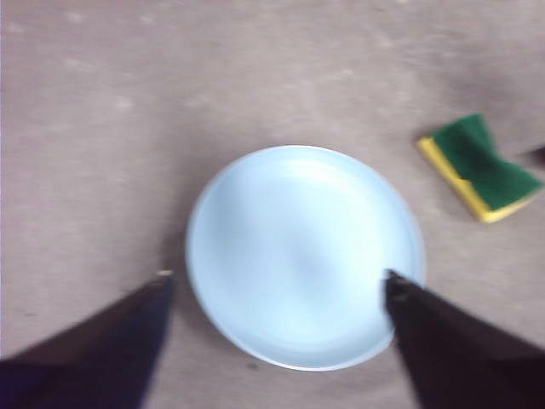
**After spinning the image half a turn, is the sponge on the left-hand side?**
yes

**Which side of the image has the sponge in it, right or left?**
right

